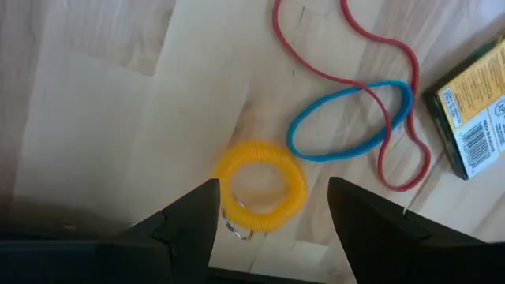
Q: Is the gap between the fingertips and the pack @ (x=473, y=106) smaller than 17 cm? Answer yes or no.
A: Yes.
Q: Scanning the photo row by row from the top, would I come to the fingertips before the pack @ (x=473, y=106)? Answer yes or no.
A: No.
